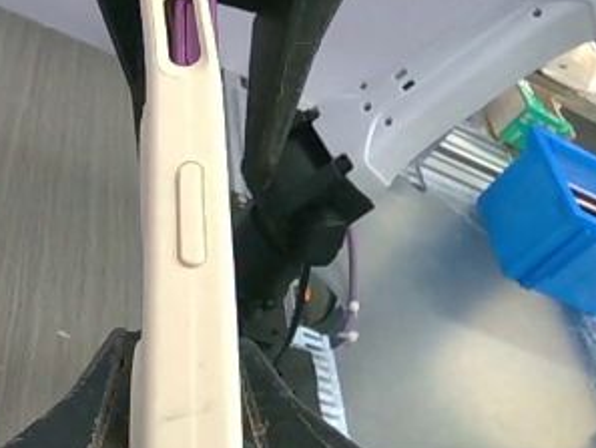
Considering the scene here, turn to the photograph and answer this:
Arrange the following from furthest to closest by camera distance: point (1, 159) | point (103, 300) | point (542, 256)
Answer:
point (542, 256), point (1, 159), point (103, 300)

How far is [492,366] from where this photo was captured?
0.764 m

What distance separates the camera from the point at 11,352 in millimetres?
466

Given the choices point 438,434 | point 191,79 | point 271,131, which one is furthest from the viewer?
point 438,434

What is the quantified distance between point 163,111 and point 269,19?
0.139m

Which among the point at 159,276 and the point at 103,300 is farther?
the point at 103,300

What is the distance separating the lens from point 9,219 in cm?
53.7

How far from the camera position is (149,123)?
4.38 inches

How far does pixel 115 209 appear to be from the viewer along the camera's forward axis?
60.8 centimetres

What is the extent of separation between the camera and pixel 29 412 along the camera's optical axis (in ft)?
1.461

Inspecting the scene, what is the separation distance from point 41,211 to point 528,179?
1.809 feet

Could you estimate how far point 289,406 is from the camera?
4.07 inches

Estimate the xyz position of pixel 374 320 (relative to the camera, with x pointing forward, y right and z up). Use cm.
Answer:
(70.6, 6.5, -8.5)

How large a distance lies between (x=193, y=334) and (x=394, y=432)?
55.6cm

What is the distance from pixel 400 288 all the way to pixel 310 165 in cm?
26.3

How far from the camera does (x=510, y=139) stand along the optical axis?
1.136m

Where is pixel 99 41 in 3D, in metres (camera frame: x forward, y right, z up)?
(0.789, -0.202, 0.186)

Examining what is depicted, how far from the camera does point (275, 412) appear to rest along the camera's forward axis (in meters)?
0.101

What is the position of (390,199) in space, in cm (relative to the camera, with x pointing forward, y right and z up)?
(87.0, 9.7, 2.5)

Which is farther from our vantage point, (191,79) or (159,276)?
(191,79)

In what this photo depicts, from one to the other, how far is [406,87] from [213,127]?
16.90 inches

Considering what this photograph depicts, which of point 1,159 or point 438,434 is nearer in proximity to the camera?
point 1,159

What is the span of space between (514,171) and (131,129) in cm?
45.1
